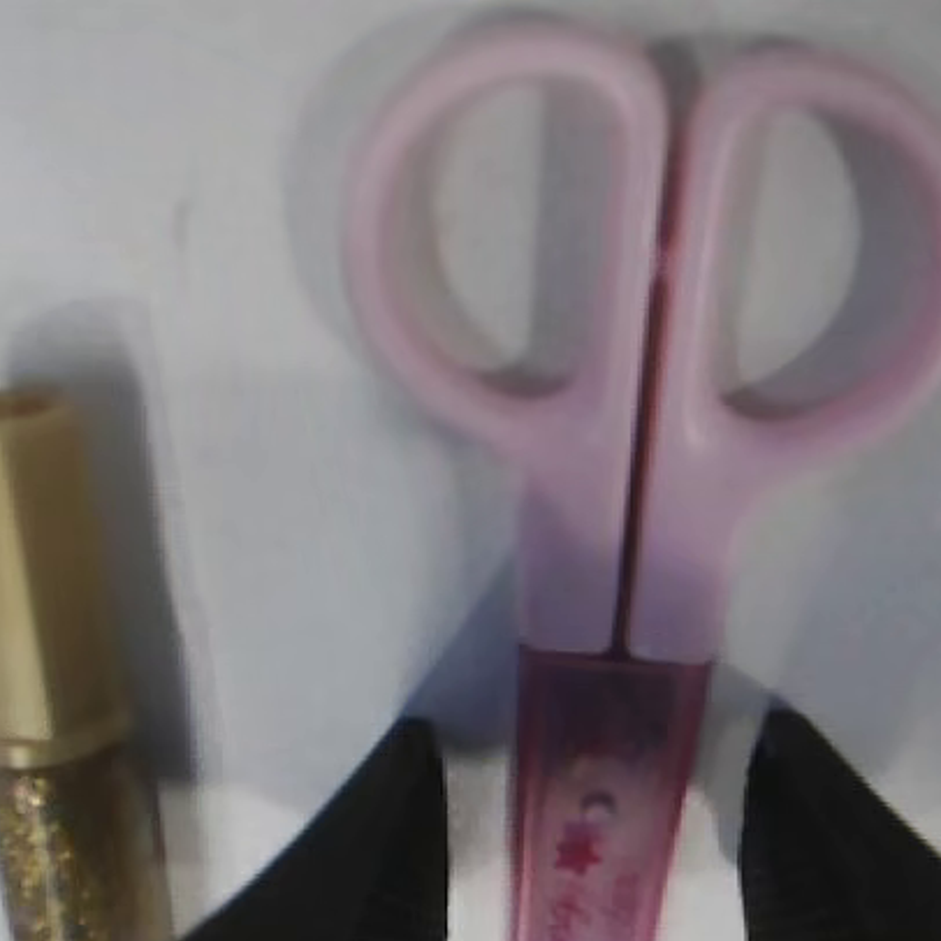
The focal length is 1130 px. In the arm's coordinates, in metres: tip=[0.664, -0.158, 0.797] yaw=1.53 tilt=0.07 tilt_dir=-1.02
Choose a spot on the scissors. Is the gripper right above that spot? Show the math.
Scissors: pixel (619, 691)
Where the gripper would land: (587, 749)
Offset right in the picture ≈ 0.003 m
Offset up in the picture ≈ 0.013 m
Picture right, in the arm's axes = (cos(yaw), sin(yaw)) = (cos(1.53), sin(1.53)) = (0.041, 0.999)
Picture up, in the arm's axes = (-sin(yaw), cos(yaw)) = (-0.999, 0.041)
Move = offset right · picture right + offset up · picture up = 0.003 · (0.041, 0.999) + 0.013 · (-0.999, 0.041) = (-0.013, 0.004) m
New position = tip + move = (0.664, -0.158) + (-0.013, 0.004) = (0.651, -0.154) m
Length of the move = √((-0.013)² + 0.004²) = 0.014 m
Lined up (within 0.02 m)? 0.014 < 0.02, so yes
